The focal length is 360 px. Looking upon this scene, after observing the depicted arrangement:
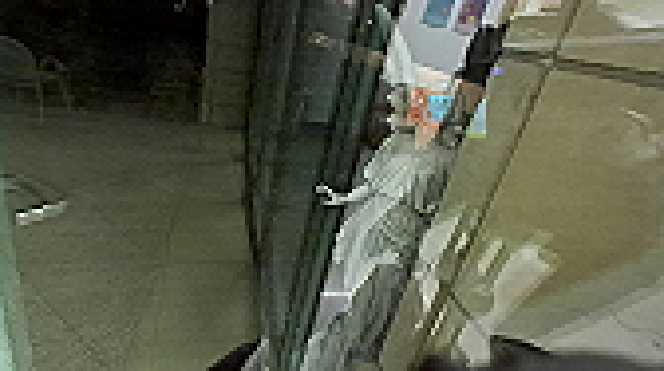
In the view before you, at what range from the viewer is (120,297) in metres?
1.725

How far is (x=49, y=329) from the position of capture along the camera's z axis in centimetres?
148.7

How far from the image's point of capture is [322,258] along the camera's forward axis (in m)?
1.010

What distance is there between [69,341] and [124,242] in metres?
0.724

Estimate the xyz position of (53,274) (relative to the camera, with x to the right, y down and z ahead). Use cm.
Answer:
(-138.4, 44.6, 177.5)

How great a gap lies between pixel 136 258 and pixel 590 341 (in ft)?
7.044

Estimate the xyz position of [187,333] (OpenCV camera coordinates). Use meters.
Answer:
(-0.652, 0.678, 1.624)

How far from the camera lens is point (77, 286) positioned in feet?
5.694

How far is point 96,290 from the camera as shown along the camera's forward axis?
68.37 inches

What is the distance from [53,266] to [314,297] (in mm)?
1569

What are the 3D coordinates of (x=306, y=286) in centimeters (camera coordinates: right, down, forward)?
(-7.5, 31.0, 109.0)

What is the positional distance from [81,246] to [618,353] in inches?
92.79

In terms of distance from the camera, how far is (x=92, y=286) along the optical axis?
1.761 m

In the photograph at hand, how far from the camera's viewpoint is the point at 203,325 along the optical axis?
5.524 ft

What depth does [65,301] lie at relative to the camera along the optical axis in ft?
5.345

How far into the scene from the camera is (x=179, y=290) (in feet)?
6.077
